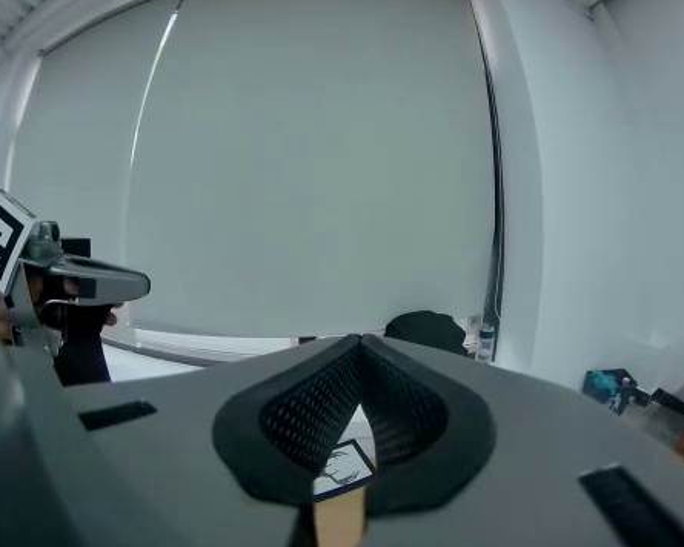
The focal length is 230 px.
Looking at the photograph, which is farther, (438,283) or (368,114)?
(438,283)

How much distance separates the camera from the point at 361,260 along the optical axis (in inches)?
36.04

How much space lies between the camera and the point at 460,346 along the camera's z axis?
845 millimetres

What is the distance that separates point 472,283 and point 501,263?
0.17 m

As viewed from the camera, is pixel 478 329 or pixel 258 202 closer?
pixel 258 202

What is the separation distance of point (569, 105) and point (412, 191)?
0.88 meters

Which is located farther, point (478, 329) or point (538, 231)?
point (478, 329)

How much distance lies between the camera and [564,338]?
2.517 feet

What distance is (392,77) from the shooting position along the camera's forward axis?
0.75 meters

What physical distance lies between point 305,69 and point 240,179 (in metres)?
0.53

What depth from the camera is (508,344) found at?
36.59 inches

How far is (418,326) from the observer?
901 mm

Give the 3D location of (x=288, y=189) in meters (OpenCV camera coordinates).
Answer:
(-0.208, -0.310, 0.833)

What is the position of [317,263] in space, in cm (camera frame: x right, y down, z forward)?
(-9.5, -3.7, 90.4)

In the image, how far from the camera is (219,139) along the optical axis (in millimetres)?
771

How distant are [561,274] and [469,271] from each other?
398 mm

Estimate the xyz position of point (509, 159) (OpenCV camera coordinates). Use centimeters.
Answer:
(74.8, -48.8, 79.7)

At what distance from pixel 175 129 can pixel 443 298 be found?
1367mm

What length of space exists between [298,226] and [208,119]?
1.928 feet

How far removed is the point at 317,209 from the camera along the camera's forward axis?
2.817ft

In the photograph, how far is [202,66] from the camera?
2.260 feet
